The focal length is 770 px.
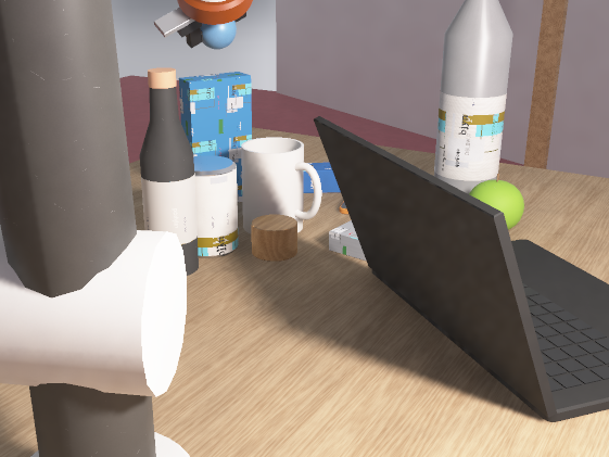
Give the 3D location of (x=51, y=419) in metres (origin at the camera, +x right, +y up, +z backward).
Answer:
(-0.147, -0.112, -0.436)

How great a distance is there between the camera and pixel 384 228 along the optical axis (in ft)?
2.491

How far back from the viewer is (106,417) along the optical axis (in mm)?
438

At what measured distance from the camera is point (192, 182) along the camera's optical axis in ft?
2.780

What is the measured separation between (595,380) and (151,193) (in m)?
0.474

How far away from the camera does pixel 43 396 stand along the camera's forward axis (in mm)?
432

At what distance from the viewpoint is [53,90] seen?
35.3 cm

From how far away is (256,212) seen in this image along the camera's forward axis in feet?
3.206

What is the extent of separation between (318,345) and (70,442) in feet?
1.079

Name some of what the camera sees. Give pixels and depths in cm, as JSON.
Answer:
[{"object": "can", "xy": [216, 205], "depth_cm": 89.4}, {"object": "mug", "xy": [276, 180], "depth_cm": 95.7}, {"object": "bottle", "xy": [473, 88], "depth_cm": 103.4}]

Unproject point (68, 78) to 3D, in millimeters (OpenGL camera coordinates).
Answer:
(-111, 71, -355)

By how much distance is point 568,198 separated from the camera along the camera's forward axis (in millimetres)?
1136

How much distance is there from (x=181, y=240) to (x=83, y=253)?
18.14 inches

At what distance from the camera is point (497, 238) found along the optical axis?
1.767 ft
